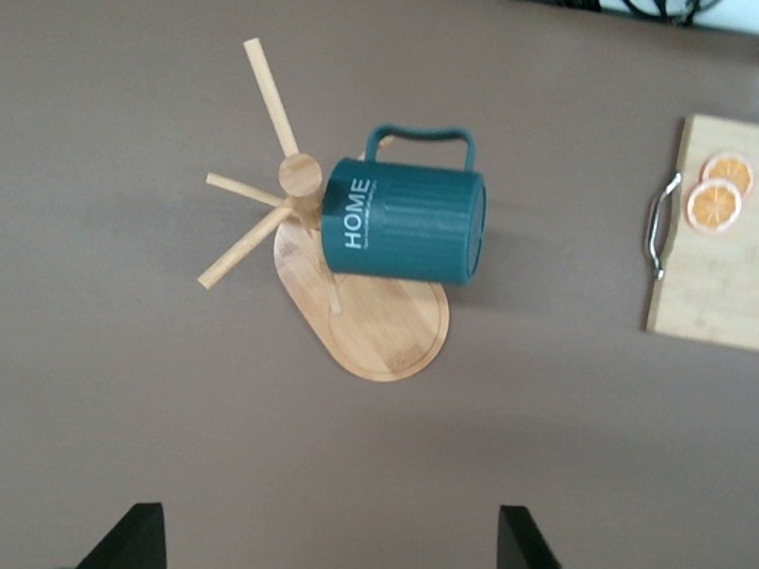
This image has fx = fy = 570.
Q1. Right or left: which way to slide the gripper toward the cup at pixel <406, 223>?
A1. Right, judging by the image.

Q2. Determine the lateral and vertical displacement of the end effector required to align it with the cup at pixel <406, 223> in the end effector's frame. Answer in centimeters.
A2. It's 3.5 cm right and 10.9 cm up in the gripper's frame.

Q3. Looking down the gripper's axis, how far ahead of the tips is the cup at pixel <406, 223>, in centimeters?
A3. Something like 20.3 cm.

